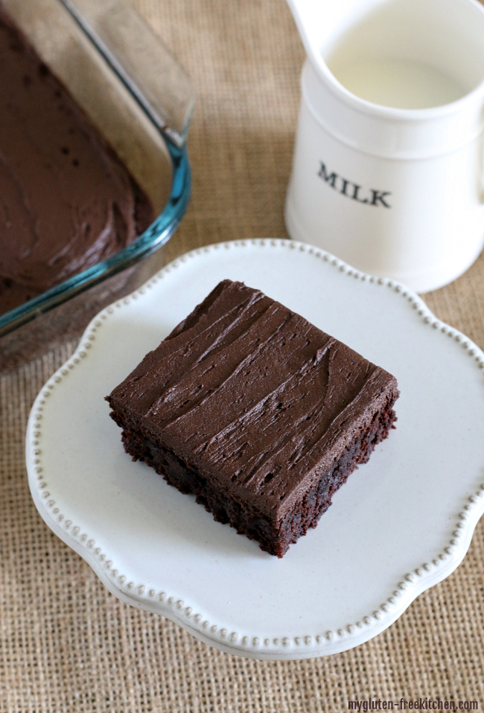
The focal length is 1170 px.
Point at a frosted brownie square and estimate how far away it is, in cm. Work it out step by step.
Location: (254, 414)
Endpoints: (129, 376), (370, 450)
Span in pixels = √((370 - 129)² + (450 - 376)²) = 252 px
Real span ≈ 7.3 cm
Distance from the camera = focal length · real span / span in pixels = 1170 · 7.3 / 252 = 33.9 cm
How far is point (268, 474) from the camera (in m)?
0.325
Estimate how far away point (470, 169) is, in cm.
38.6
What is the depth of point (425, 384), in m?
0.365
